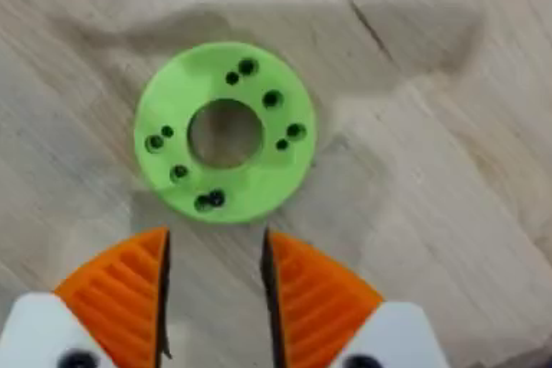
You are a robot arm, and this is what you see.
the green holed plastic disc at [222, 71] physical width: 87 mm.
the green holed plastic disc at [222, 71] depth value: 243 mm.
